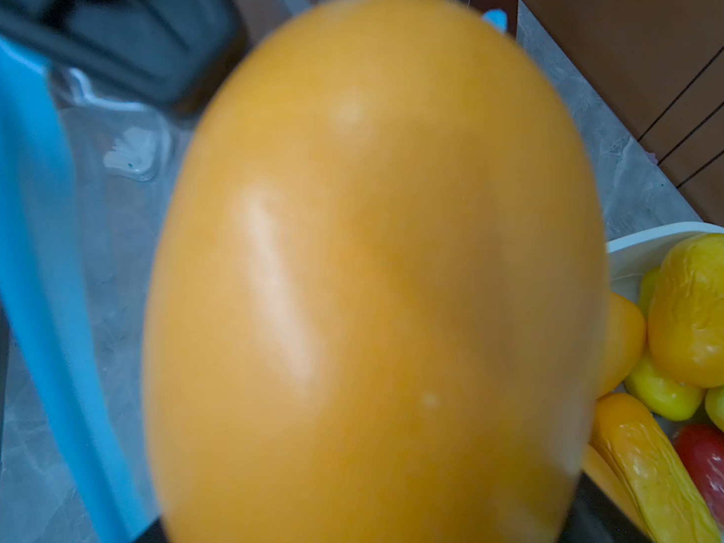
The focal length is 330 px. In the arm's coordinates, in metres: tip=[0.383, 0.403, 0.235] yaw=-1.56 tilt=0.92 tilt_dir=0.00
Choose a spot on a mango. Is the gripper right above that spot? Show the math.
Mango: at (707, 334)
Where the gripper would land: (390, 431)
Offset right in the picture ≈ 0.211 m
Offset up in the picture ≈ 0.056 m
Picture right, in the arm's axes = (cos(yaw), sin(yaw)) = (cos(-1.56), sin(-1.56)) = (0.011, -1.000)
Picture up, in the arm's axes = (-sin(yaw), cos(yaw)) = (1.000, 0.011)
Move = offset right × picture right + offset up × picture up = 0.211 × (0.011, -1.000) + 0.056 × (1.000, 0.011) = (0.058, -0.210) m
Target = tip + move = (0.383, 0.403) + (0.058, -0.210) = (0.441, 0.193) m
Distance to move = √(0.058² + (-0.210)²) = 0.218 m
Lined up (within 0.02 m)? 0.218 ≥ 0.02, so no
